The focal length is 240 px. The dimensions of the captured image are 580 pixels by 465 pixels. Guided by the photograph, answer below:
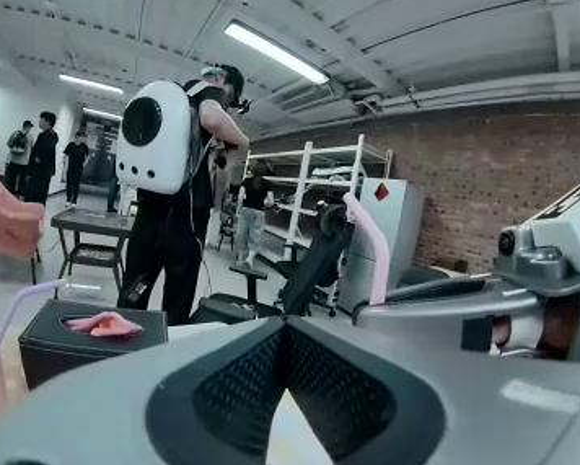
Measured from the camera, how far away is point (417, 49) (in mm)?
2018

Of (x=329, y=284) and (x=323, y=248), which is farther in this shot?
(x=329, y=284)

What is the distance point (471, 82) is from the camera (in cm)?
226.3

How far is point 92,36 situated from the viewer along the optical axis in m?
2.169

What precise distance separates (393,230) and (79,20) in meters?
4.712

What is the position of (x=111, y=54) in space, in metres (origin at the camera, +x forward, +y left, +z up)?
(2.808, 2.890, 2.794)

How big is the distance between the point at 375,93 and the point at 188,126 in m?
2.929

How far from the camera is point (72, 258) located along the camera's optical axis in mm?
1599

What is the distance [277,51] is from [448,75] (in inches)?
80.76

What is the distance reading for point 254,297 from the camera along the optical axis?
1563 mm

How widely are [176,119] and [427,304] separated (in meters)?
0.877

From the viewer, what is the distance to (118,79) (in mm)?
3611

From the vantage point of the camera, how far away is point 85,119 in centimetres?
386.1

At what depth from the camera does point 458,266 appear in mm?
2337

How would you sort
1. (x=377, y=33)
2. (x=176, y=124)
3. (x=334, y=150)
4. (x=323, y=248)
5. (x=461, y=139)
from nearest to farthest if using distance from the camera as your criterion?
(x=176, y=124), (x=323, y=248), (x=377, y=33), (x=461, y=139), (x=334, y=150)

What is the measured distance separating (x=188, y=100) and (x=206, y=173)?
1.126ft

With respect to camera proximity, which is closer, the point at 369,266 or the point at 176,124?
the point at 176,124

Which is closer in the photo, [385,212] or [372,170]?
[385,212]

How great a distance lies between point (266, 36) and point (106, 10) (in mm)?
2124

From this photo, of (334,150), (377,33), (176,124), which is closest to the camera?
(176,124)

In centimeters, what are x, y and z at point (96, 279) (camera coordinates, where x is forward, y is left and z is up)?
(199.8, 183.0, -50.0)

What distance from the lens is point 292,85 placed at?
129.18 inches

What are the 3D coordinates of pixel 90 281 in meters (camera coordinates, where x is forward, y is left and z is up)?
(1.920, 1.841, -0.505)
